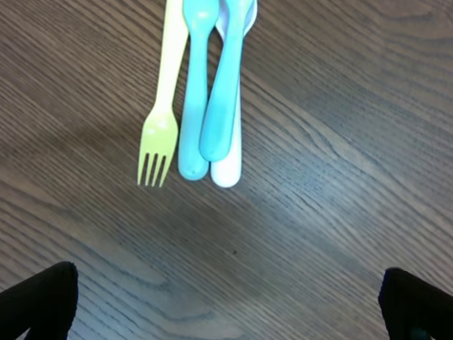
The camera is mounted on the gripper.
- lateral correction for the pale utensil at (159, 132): left
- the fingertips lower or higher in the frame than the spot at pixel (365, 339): higher
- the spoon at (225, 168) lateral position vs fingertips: left 4 mm
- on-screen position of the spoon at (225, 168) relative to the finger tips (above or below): above
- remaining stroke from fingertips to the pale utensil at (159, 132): 140 mm
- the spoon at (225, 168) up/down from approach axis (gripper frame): down 25 mm
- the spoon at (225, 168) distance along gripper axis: 129 mm
